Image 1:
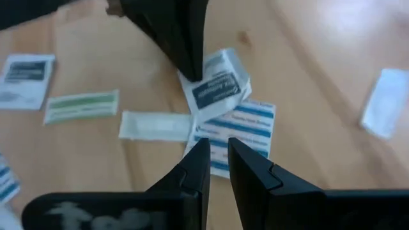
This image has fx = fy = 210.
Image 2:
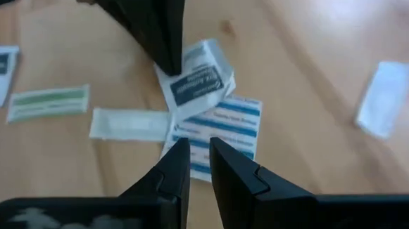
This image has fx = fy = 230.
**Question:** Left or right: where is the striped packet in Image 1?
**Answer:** left

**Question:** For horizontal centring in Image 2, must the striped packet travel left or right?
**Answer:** right

